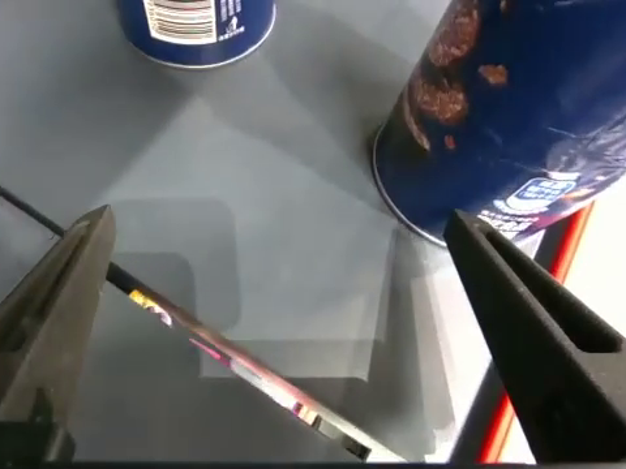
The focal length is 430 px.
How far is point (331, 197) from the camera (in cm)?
15.4
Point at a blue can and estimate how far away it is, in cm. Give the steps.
Location: (189, 33)
Edges: (125, 34), (268, 34)
Size in the image = 268 - 125 = 143 px
Physical size ≈ 5.9 cm
Depth = focal length × physical size / size in the image = 430 × 5.9 / 143 = 17.7 cm
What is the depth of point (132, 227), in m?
0.149
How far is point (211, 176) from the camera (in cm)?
15.8
